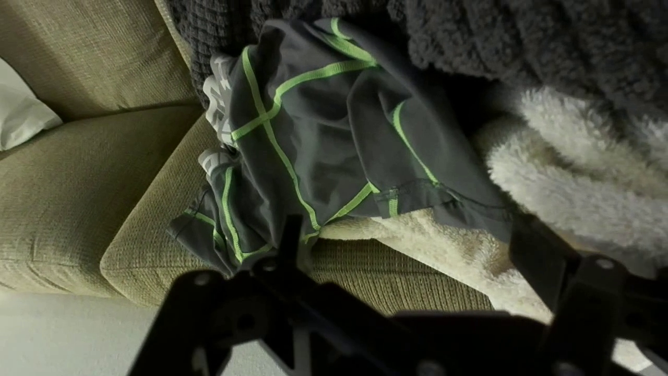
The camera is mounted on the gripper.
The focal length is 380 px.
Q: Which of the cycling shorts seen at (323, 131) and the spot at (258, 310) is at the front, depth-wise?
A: The spot at (258, 310).
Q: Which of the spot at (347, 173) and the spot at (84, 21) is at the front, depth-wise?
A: The spot at (347, 173).
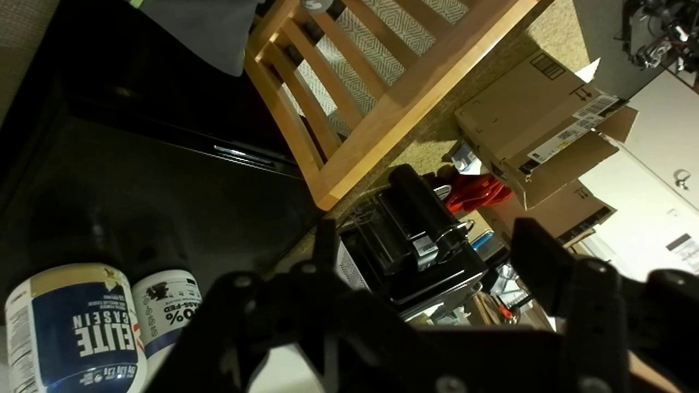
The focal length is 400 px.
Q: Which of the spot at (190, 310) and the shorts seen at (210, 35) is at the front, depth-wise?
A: The shorts seen at (210, 35).
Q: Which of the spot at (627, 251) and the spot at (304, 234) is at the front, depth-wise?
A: The spot at (304, 234).
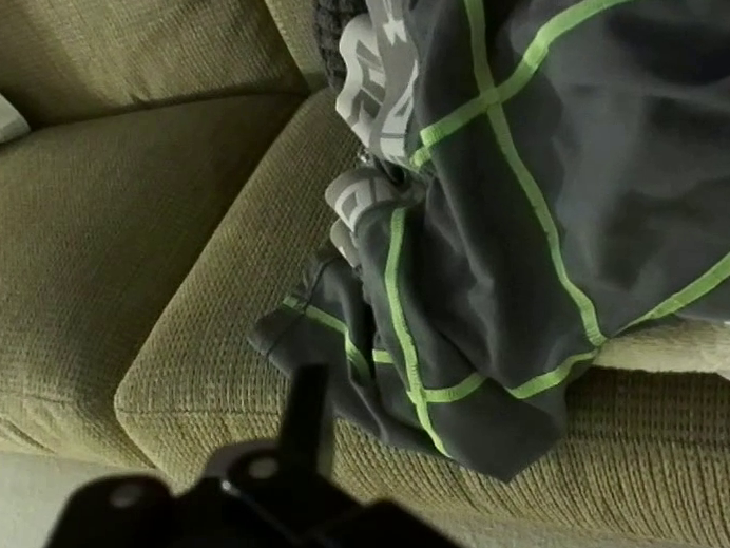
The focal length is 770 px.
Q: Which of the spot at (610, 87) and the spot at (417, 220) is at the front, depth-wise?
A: The spot at (610, 87).
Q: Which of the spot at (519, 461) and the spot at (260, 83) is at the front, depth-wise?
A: The spot at (519, 461).
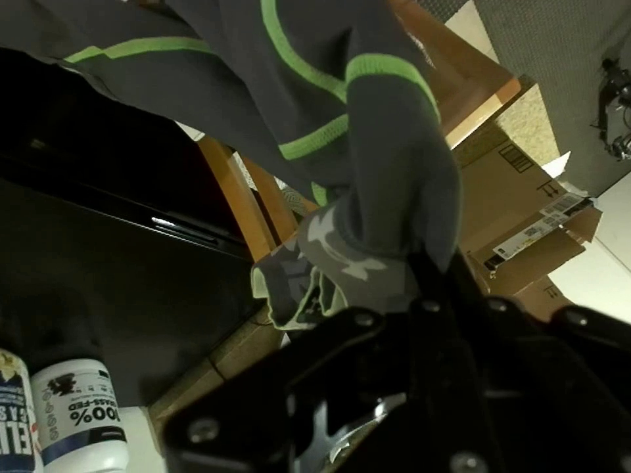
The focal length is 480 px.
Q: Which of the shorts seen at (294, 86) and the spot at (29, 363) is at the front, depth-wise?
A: The shorts seen at (294, 86).
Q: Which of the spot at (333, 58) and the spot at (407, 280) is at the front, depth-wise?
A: The spot at (407, 280).
